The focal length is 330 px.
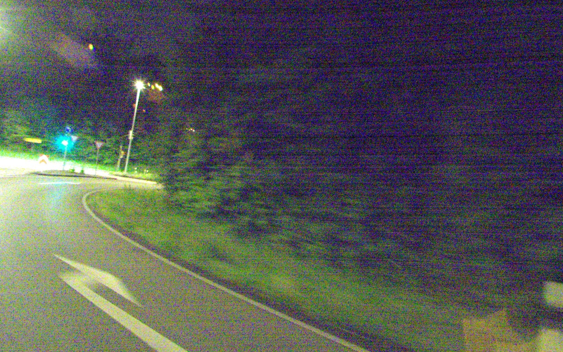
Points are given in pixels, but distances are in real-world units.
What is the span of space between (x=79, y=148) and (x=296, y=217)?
175 ft

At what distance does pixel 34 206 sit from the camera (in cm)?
988

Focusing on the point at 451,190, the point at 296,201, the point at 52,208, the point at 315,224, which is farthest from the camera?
the point at 52,208

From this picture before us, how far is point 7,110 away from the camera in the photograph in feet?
160

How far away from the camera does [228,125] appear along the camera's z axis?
35.1 ft

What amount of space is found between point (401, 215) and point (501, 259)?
100 inches

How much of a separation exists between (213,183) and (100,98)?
165 ft

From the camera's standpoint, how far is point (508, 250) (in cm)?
590

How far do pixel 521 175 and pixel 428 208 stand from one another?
205 cm

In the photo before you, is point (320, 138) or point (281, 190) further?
point (320, 138)

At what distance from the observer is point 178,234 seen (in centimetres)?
825

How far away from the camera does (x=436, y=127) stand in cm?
843

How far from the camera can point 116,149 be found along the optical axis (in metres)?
52.8

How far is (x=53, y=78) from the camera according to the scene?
63642mm

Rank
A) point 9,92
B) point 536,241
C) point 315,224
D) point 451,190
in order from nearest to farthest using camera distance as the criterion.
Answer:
point 536,241 < point 451,190 < point 315,224 < point 9,92

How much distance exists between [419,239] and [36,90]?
66.6 meters

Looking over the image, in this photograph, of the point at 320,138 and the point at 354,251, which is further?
the point at 320,138

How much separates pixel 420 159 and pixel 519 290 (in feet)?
13.9

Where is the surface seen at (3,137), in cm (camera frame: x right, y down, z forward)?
(-4100, -546, 4735)

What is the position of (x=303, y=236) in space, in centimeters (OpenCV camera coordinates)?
(57, 148, 829)

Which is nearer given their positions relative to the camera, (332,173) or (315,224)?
(315,224)

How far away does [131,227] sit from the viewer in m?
8.61

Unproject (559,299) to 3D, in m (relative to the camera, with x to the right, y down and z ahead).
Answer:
(4.18, 1.78, 4.91)
